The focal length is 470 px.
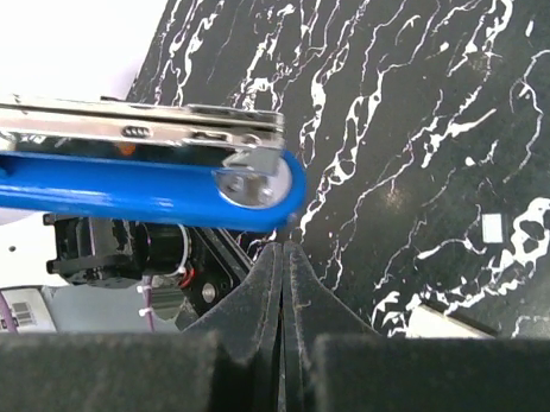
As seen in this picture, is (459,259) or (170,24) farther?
(170,24)

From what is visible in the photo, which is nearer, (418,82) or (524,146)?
(524,146)

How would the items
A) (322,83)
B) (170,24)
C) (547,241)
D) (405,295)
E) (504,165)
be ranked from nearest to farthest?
(547,241) → (504,165) → (405,295) → (322,83) → (170,24)

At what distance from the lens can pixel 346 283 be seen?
391 mm

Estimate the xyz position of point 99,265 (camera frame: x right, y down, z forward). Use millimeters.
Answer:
(-162, 55, 435)

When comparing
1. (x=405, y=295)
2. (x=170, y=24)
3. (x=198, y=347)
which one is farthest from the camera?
(x=170, y=24)

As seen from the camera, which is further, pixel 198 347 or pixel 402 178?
pixel 402 178

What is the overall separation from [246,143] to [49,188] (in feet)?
0.221

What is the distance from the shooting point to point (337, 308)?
93 mm

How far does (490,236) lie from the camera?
1.018 ft

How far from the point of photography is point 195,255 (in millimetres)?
529

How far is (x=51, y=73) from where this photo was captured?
2.150ft

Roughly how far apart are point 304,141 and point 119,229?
201 mm

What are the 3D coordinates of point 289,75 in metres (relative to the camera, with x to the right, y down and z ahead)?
(0.014, -0.128, 0.454)

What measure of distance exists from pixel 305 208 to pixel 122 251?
0.595 ft

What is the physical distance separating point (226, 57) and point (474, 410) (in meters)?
0.530

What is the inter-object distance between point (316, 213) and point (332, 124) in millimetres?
81

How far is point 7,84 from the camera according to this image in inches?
25.00

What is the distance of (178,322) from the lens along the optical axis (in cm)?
55.6

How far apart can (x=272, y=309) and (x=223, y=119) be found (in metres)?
0.076

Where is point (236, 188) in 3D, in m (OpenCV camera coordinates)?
(-0.013, -0.006, 0.158)

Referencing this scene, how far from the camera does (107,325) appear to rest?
2.216 feet

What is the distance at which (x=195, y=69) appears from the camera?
22.25 inches
